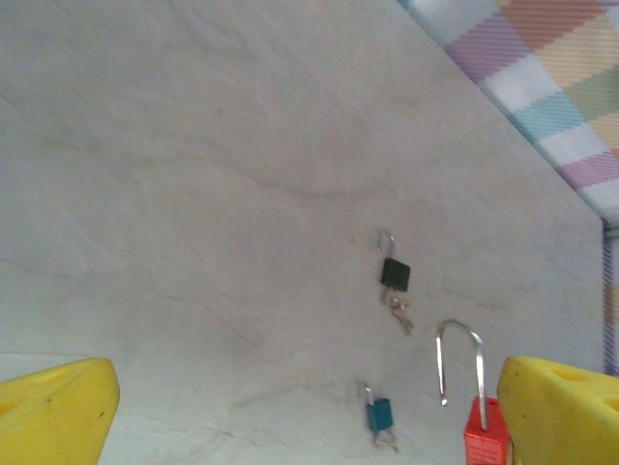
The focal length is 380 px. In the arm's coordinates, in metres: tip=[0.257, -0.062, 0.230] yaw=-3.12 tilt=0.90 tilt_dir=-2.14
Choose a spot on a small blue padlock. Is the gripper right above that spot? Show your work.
Small blue padlock: at (379, 409)
Spot straight below the gripper: (127, 350)
Gap right in the image ≈ 0.228 m
Gap up in the image ≈ -0.061 m
Image right, in the arm's axes = (cos(yaw), sin(yaw)) = (cos(-3.12), sin(-3.12)) = (-1.000, -0.022)
Image up, in the arm's axes = (-sin(yaw), cos(yaw)) = (0.022, -1.000)
Move = gap right × image right + gap up × image up = 0.228 × (-1.000, -0.022) + (-0.061) × (0.022, -1.000) = (-0.229, 0.056) m
Target = tip + move = (0.257, -0.062) + (-0.229, 0.056) = (0.028, -0.006) m
Length of the move = √((-0.229)² + 0.056²) = 0.236 m
Lined up (within 0.02 m)? 0.236 ≥ 0.02, so no
